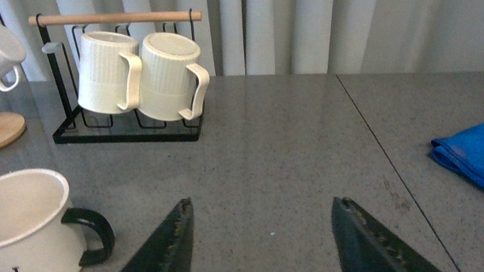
Question: What horizontal direction, left or right, takes the blue cloth @ (466, 153) to the small white cup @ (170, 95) in this picture?
Answer: left

Question: Image-space vertical direction needed to move the small white cup onto the blue cloth @ (466, 153): up or down?
Answer: down

Question: The small white cup wider than 4cm? (Y/N)
Answer: Y

